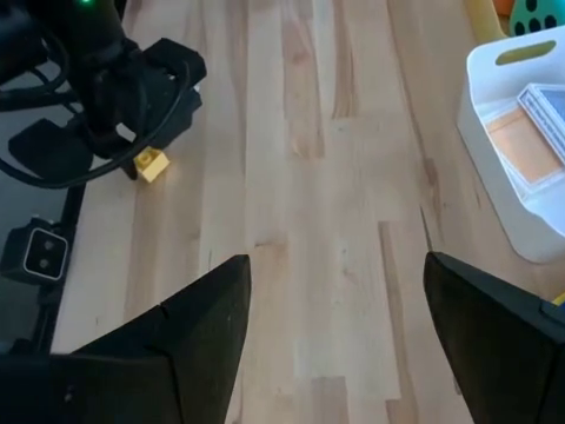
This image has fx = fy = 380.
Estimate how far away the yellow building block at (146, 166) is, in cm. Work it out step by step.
True size ~ 3.3 cm
Edge pixels: (139, 174), (161, 152)
Size in pixels = sqrt((161 - 139)**2 + (174 - 152)**2) = 31 px
Distance = focal length * true size / size in pixels = 380 * 3.3 / 31 = 40.5 cm
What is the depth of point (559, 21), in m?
0.36
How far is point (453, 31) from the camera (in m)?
0.46
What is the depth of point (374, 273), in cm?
35.4
